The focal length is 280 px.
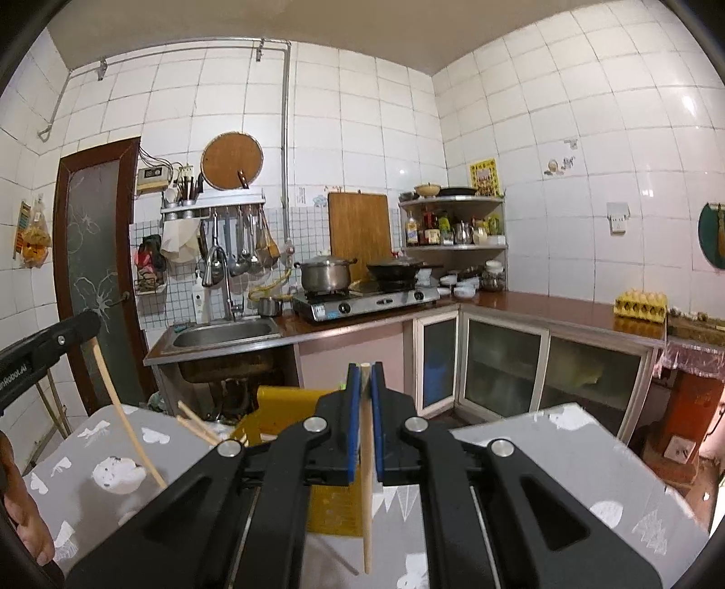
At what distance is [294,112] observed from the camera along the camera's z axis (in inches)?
58.30

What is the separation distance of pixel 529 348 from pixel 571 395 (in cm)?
31.9

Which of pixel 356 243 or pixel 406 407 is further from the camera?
pixel 356 243

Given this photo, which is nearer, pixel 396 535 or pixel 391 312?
pixel 396 535

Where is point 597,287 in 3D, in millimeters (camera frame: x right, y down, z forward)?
(1353, -60, 1189)

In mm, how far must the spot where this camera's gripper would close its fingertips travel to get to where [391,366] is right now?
1310

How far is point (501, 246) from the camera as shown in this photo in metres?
1.720

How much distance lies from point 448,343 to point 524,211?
3.361 ft

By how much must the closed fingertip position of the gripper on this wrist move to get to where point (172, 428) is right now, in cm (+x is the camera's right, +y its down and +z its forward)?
(-38.3, 22.7, 28.8)

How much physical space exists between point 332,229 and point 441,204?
77.5cm

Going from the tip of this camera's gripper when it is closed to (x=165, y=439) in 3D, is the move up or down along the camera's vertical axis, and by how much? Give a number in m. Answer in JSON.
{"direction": "down", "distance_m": 0.234}

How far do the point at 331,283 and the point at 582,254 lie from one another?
1.458 m

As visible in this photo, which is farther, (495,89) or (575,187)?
(495,89)

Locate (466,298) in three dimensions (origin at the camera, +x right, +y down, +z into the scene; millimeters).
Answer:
(607, 8, 1569)

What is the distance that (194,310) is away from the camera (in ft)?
4.444

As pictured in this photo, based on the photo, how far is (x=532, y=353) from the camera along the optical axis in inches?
43.69

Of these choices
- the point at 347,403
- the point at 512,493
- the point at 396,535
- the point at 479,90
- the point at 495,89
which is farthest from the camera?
the point at 479,90

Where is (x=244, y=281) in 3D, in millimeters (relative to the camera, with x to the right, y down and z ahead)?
(-658, -90, 1454)

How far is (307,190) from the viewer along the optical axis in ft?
5.254

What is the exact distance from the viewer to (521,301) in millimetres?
1417

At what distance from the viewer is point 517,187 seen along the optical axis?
1585mm

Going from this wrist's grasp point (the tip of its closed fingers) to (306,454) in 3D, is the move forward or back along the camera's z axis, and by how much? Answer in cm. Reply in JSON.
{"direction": "back", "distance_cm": 6.6}

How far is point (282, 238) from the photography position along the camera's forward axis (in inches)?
61.29

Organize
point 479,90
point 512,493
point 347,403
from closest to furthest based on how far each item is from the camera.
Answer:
point 512,493 → point 347,403 → point 479,90

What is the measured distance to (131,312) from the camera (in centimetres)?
118.0

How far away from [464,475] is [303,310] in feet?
4.177

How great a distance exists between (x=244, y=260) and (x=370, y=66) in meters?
1.830
